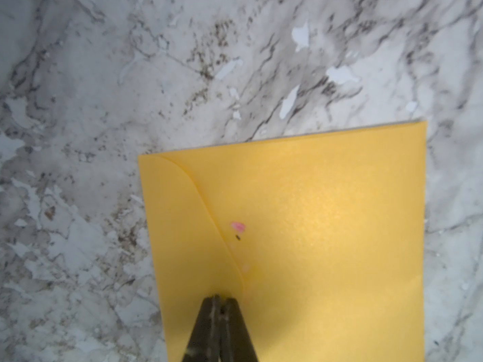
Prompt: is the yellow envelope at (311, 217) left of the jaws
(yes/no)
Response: No.

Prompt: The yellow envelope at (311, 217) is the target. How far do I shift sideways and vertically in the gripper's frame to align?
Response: It's 3.6 cm right and 3.6 cm up in the gripper's frame.

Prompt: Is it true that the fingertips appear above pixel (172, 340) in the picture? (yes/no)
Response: Yes.

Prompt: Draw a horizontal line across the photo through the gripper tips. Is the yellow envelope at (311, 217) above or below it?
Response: In the photo, the yellow envelope at (311, 217) is above the gripper tips.

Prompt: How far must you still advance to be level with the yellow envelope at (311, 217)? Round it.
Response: Approx. 1 centimeter.

